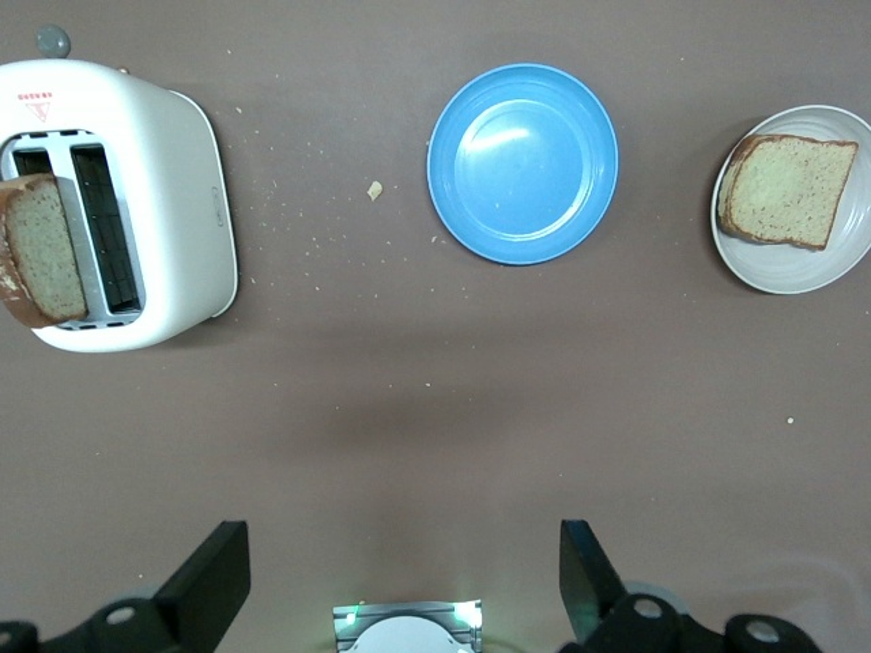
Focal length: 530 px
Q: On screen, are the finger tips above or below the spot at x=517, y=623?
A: above
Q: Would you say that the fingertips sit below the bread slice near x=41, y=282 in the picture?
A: yes
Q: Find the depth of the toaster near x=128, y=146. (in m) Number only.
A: 0.392
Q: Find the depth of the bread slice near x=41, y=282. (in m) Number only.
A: 0.369
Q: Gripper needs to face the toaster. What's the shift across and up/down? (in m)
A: left 0.224; up 0.181
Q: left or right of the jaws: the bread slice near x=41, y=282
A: left
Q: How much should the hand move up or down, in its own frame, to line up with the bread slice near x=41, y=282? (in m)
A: up 0.079
